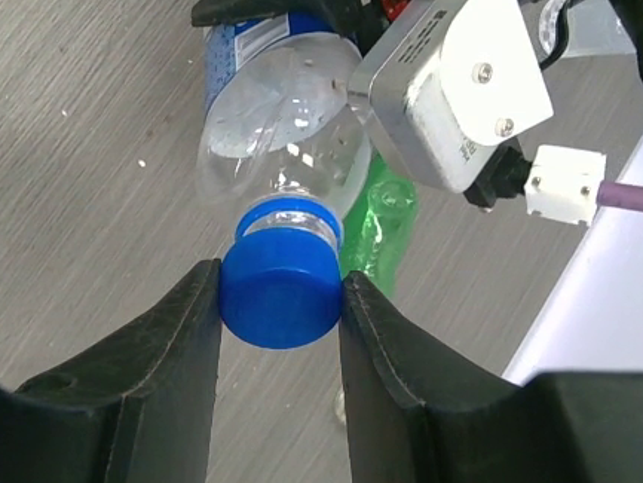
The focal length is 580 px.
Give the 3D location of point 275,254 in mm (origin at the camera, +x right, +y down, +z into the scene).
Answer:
(-11, 3, 133)

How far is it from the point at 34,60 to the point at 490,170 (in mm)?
302

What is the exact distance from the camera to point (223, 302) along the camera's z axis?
135mm

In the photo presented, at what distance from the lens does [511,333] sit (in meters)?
0.70

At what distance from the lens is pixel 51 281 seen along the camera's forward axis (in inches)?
15.23

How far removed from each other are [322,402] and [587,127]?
1.469 ft

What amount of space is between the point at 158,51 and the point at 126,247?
0.459 ft

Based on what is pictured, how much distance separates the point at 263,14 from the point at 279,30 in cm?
1.8

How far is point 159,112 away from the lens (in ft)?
1.32

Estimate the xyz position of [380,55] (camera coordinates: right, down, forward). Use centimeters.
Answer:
(1.6, -5.0, 15.4)

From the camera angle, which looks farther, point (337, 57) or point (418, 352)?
point (337, 57)

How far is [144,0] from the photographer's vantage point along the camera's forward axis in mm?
377

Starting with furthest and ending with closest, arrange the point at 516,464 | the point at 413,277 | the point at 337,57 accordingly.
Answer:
1. the point at 413,277
2. the point at 337,57
3. the point at 516,464

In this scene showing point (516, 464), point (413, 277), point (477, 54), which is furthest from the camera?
point (413, 277)

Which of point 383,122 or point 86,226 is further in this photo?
point 86,226

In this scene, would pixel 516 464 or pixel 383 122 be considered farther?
pixel 383 122

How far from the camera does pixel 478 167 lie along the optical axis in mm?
165

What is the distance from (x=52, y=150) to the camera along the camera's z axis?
0.37 metres

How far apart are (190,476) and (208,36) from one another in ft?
0.73

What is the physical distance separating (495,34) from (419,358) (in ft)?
0.32

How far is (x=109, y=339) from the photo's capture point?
0.309ft

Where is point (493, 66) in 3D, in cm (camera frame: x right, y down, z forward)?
(4.5, -4.6, 15.1)

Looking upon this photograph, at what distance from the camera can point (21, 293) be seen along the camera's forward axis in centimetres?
37.7
